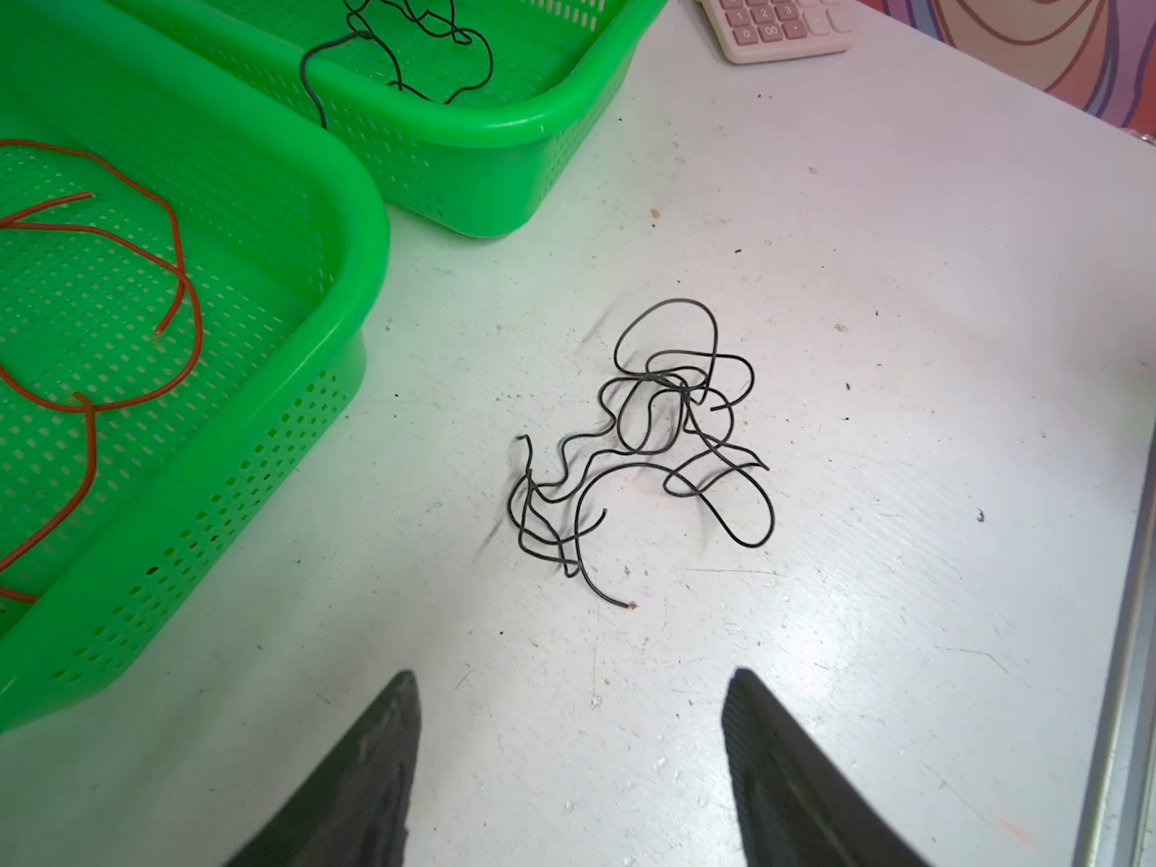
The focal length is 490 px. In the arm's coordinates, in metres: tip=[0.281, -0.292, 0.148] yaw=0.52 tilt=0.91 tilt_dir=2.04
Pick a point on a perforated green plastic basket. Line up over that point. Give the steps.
Perforated green plastic basket: pixel (51, 70)
Going straight down, the gripper lands at: (549, 684)
Error right in the image ~ -0.260 m
Error up in the image ~ 0.269 m
Image right, in the arm's axes = (cos(yaw), sin(yaw)) = (cos(0.52), sin(0.52)) = (0.868, 0.497)
Image up, in the arm's axes = (-sin(yaw), cos(yaw)) = (-0.497, 0.868)
Move = error right * image right + error up * image up = -0.260 * (0.868, 0.497) + 0.269 * (-0.497, 0.868) = (-0.359, 0.104) m
Goal = tip + move = (0.281, -0.292) + (-0.359, 0.104) = (-0.078, -0.188) m
Length of the move = sqrt((-0.359)**2 + 0.104**2) = 0.374 m
Lined up already (within 0.02 m)? 0.374 >= 0.02, so no
